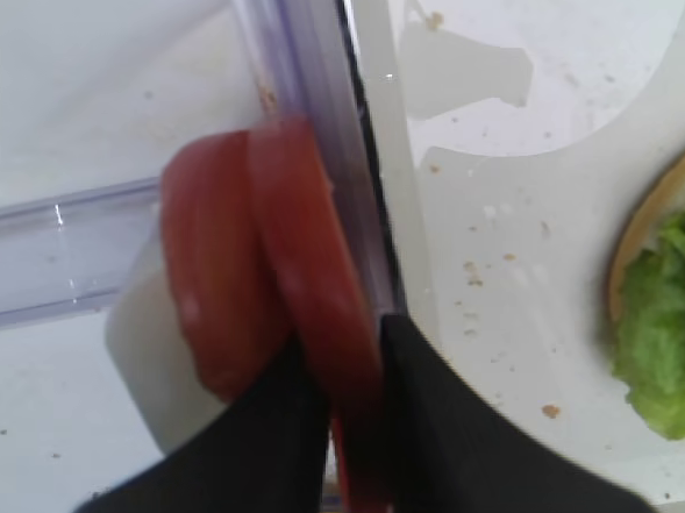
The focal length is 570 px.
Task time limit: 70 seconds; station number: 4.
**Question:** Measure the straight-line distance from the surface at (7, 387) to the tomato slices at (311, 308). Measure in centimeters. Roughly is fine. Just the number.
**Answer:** 14

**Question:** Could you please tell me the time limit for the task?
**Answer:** 70 seconds

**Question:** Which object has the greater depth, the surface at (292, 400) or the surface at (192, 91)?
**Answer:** surface at (192, 91)

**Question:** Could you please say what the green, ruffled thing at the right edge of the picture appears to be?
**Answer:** It appears to be a piece of lettuce.

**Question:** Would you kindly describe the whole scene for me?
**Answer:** A dark gripper reaches in from the bottom of the picture, close to some red, slice-like pieces. They are over a pale surface with clear edges and scattered crumbs or specks. On the right, green leafy food rests on something with a tan rim.

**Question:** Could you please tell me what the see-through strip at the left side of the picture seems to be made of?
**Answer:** It seems to be made of clear plastic.

